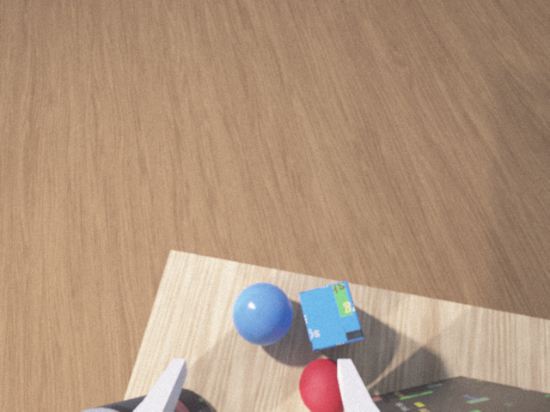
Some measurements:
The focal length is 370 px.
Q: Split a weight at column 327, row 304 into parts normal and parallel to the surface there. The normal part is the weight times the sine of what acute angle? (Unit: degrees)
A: Roughly 90 degrees
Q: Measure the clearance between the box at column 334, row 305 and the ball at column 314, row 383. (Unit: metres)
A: Roughly 0.006 m
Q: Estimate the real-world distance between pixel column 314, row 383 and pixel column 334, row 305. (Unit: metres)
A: Roughly 0.072 m
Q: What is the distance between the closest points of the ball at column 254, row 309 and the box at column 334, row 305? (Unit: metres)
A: Roughly 0.010 m
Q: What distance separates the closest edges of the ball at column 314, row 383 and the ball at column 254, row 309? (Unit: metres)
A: Roughly 0.028 m
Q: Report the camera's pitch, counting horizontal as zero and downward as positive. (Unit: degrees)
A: Roughly 67 degrees
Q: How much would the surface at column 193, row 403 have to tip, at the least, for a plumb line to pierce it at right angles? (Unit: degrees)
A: Roughly 90 degrees
